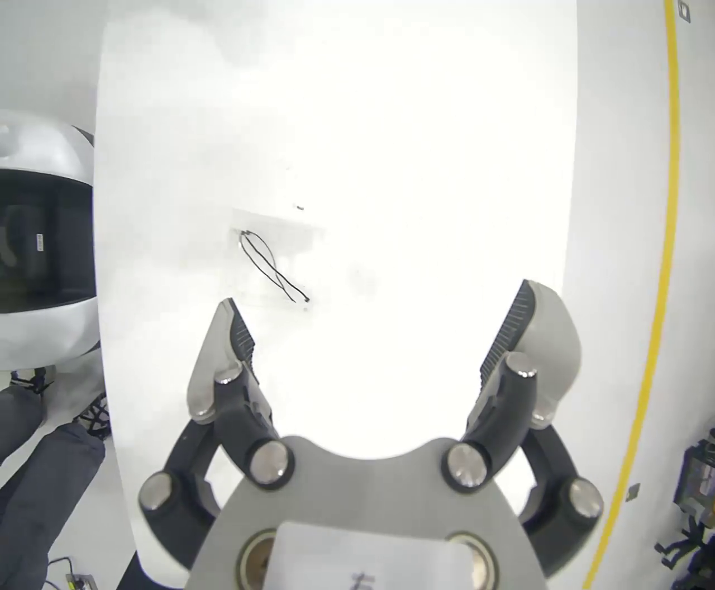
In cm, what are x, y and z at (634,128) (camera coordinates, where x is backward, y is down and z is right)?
(-131.0, -81.2, 138.7)

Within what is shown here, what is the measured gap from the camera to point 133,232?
264mm

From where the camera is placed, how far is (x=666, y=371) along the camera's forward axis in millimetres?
1548

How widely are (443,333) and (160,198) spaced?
14.73 inches

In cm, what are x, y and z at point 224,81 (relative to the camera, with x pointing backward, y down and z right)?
(-26.8, -21.6, -15.4)

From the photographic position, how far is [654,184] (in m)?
1.389

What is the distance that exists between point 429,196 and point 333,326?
202 millimetres

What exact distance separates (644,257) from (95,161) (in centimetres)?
214.1

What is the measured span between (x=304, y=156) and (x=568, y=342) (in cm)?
30.2

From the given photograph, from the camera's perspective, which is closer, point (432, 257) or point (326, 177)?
point (326, 177)

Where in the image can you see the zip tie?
(271, 267)

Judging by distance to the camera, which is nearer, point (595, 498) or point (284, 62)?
point (595, 498)

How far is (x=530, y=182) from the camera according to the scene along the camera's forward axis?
37.2cm

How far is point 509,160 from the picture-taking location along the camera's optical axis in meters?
0.361

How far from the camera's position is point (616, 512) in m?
1.600

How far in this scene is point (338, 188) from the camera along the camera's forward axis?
31.2 centimetres

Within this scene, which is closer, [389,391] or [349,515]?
[349,515]

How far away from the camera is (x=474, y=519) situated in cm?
5.0
